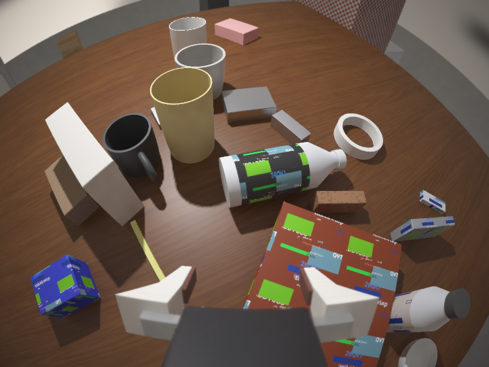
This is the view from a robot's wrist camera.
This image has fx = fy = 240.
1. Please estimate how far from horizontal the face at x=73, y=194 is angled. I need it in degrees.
0°.
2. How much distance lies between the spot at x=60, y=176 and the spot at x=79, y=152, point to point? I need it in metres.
0.119 metres.
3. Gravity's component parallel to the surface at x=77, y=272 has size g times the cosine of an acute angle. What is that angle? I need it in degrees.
1°.
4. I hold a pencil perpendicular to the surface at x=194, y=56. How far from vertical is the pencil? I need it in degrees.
87°.
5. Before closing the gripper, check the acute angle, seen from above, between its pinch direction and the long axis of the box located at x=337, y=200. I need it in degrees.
2°.
